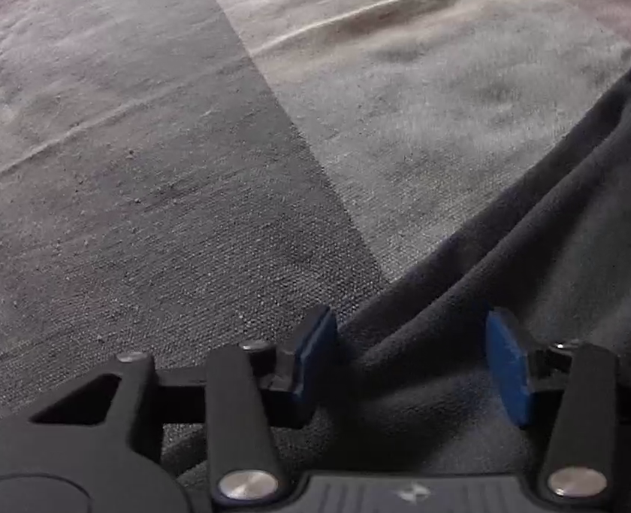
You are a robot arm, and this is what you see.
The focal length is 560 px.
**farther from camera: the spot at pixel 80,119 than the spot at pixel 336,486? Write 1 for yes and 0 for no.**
1

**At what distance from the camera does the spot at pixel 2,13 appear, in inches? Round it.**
14

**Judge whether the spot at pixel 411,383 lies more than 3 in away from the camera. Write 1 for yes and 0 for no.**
1

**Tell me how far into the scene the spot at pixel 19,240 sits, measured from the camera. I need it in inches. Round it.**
8

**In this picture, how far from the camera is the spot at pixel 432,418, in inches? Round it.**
6

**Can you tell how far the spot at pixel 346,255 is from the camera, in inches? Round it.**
7

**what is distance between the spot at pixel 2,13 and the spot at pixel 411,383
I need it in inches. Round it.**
16

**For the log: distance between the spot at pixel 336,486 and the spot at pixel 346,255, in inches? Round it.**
5

